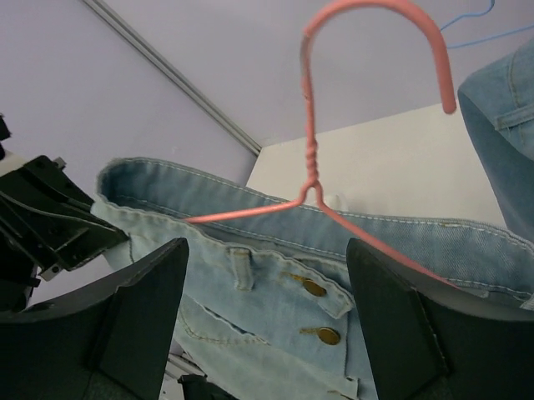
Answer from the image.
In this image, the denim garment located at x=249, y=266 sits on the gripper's left.
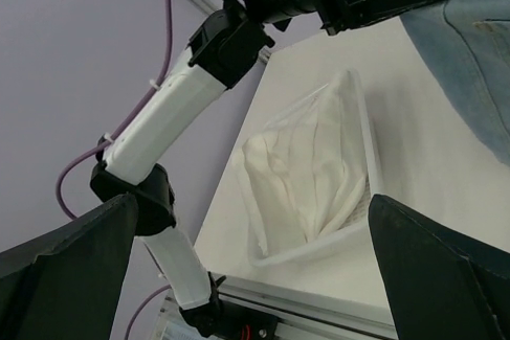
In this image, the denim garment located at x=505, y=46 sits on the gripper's right.
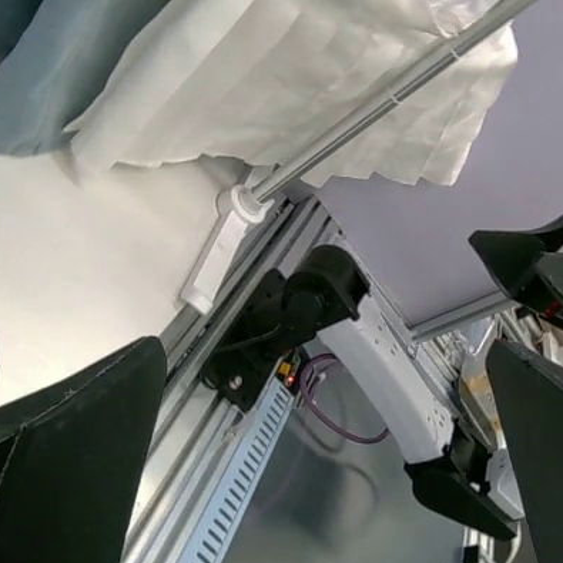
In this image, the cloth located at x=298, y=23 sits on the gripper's left.
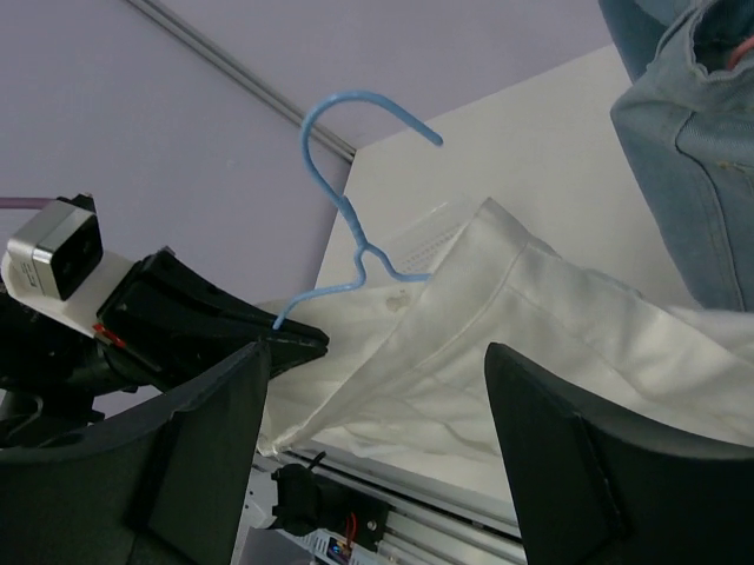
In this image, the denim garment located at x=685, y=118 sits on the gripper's right.
